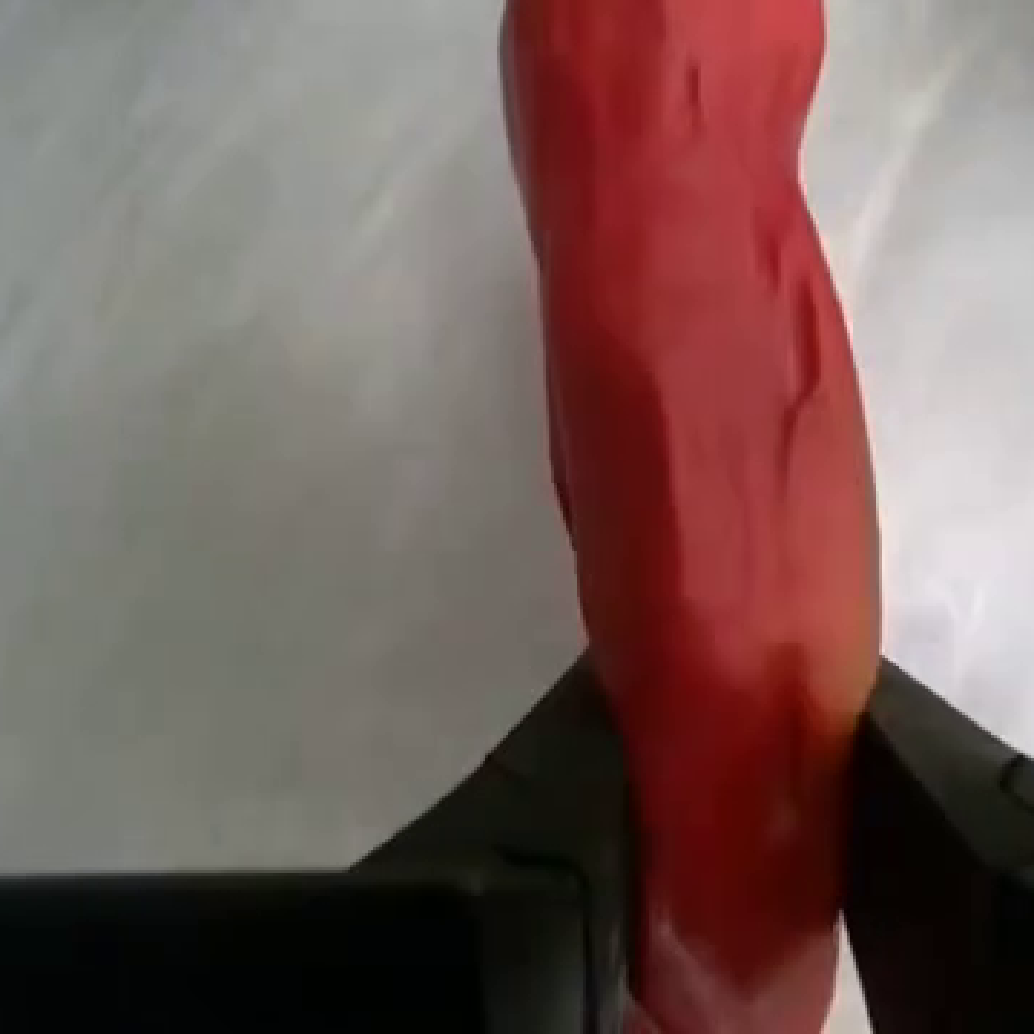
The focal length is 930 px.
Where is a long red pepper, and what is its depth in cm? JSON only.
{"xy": [696, 432], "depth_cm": 7.9}
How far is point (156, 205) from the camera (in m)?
0.148
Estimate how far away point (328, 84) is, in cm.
15.3
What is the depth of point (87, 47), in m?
0.148
